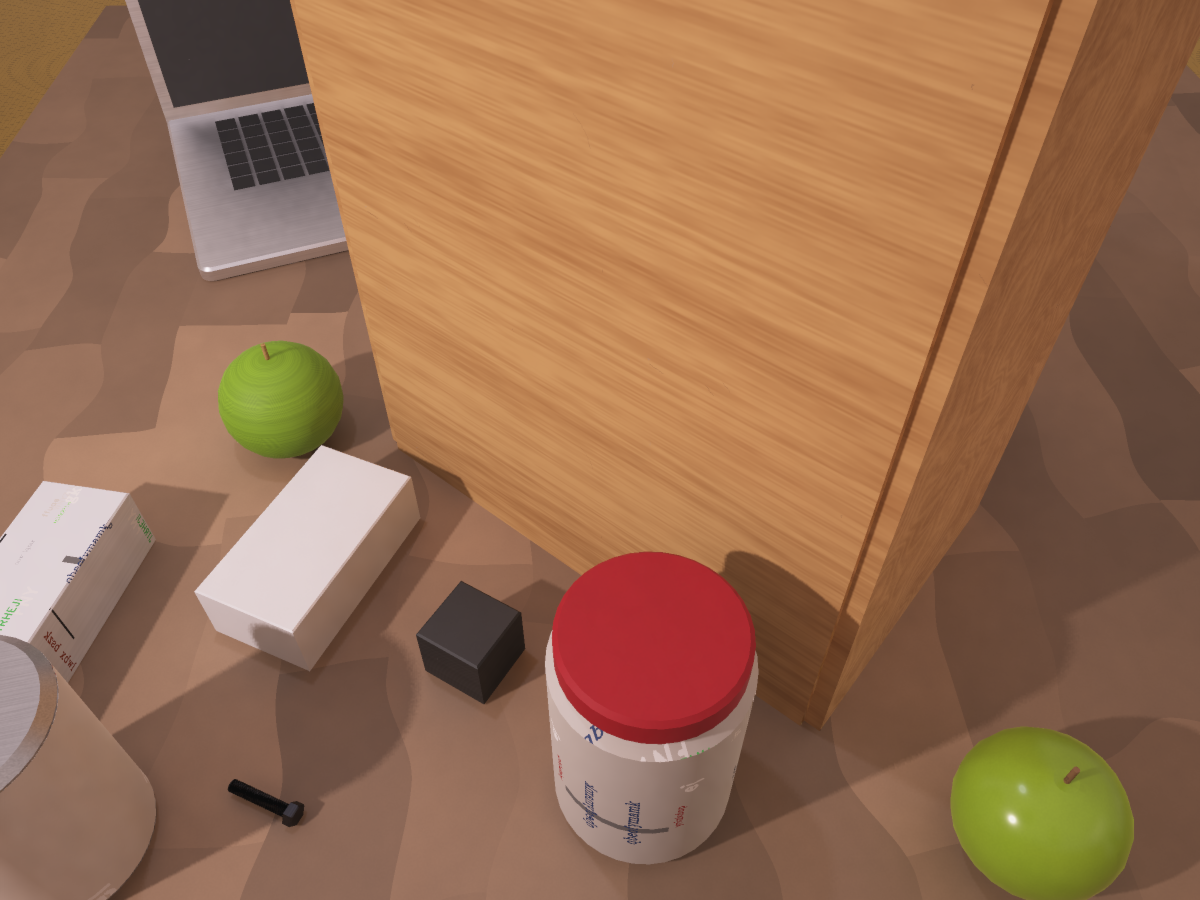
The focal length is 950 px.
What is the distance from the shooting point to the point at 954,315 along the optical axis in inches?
10.27

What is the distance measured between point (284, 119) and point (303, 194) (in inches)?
4.73

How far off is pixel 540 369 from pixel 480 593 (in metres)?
0.115

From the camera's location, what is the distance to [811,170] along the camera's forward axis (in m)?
0.259

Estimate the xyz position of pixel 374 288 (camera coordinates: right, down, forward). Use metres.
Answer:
(-0.110, -0.079, 0.462)

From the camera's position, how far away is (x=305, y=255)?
678 millimetres

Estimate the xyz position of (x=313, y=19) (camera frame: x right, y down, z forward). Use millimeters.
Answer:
(-111, -167, 367)

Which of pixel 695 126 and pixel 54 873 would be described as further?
pixel 54 873

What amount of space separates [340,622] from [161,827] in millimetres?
117

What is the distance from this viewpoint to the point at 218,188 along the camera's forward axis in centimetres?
72.5

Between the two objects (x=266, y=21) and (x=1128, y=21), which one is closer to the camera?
(x=1128, y=21)

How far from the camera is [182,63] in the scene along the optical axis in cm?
77.9

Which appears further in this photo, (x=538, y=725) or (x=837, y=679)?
(x=538, y=725)

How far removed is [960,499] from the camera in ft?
1.441

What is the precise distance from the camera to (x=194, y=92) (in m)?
0.791

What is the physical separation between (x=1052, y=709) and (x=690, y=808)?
20.1 cm

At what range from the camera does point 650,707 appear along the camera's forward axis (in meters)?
0.312
